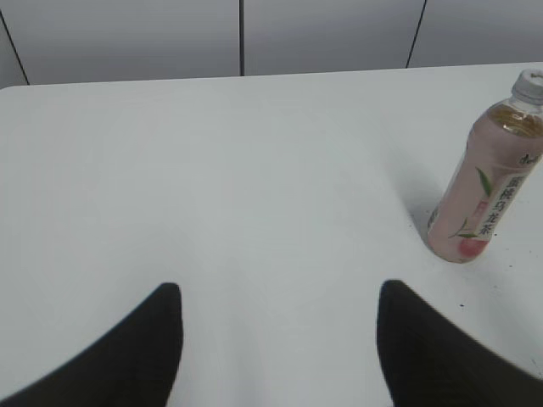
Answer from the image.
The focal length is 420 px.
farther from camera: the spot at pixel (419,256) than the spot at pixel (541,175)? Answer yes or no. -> No.
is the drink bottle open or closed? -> It's closed, with the cap on.
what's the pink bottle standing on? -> a white tabletop
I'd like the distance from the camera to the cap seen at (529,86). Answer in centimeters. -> 34.1 cm.
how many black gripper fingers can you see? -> two
